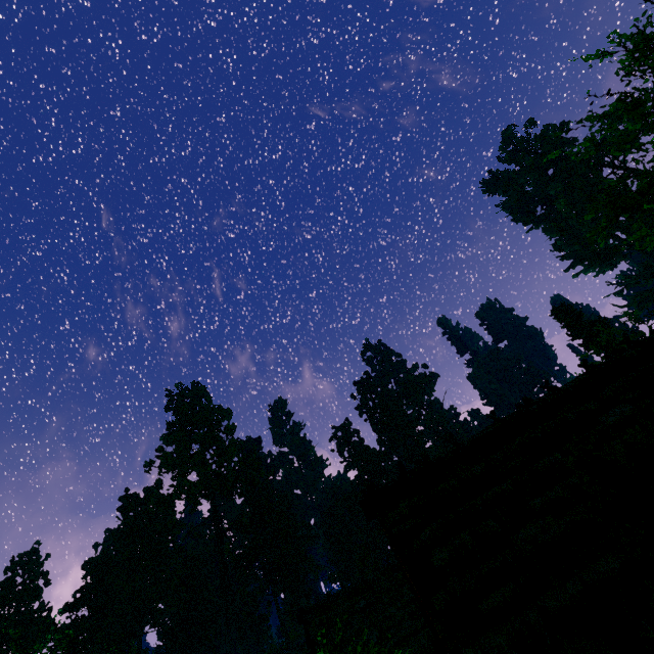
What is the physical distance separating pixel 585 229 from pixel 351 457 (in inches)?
2499

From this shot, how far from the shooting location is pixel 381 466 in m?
65.6

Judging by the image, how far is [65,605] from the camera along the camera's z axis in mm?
42625

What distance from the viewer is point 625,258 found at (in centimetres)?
6700

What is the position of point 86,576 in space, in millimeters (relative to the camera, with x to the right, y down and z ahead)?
(-31921, 33141, 43375)

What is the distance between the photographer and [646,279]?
221 ft

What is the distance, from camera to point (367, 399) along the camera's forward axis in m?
72.2

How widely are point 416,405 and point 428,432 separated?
439 inches

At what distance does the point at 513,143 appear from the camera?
247 ft

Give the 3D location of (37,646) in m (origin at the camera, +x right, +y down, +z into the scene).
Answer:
(-18.65, 20.55, 21.05)

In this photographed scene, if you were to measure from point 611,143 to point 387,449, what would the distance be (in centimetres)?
7077

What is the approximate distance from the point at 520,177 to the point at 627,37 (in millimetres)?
70636

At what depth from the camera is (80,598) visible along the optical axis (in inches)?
1726

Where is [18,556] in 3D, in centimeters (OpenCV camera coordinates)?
(-4614, 3435, 4897)

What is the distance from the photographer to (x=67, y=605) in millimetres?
42469

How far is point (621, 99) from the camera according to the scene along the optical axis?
493 inches
